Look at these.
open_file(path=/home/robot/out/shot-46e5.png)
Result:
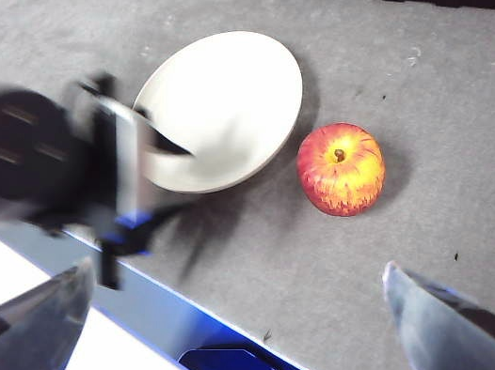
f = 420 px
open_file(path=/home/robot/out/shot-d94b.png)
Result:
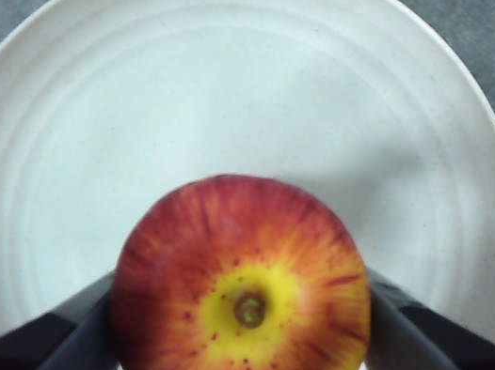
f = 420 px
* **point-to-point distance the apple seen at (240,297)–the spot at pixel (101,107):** 11.7 cm
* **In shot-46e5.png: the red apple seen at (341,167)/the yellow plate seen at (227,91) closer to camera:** The red apple
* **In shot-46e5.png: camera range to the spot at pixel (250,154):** 43.4 cm
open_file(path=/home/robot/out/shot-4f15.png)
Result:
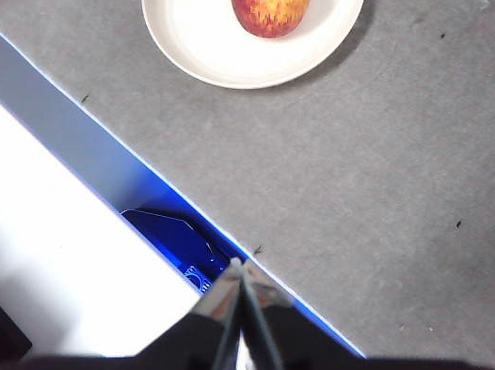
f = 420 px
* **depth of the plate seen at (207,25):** 40.3 cm
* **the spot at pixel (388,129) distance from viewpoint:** 36.5 cm
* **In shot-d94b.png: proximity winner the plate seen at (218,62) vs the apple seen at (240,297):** The apple
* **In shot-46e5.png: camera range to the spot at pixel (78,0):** 67.6 cm
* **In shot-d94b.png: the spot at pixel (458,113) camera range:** 14.4 cm
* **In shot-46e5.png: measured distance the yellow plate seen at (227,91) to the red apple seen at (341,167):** 20.9 cm
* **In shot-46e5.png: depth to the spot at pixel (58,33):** 65.5 cm
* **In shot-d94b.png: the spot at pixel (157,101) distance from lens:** 17.4 cm
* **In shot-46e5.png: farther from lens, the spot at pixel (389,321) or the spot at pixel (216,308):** The spot at pixel (216,308)
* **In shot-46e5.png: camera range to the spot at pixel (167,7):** 59.1 cm
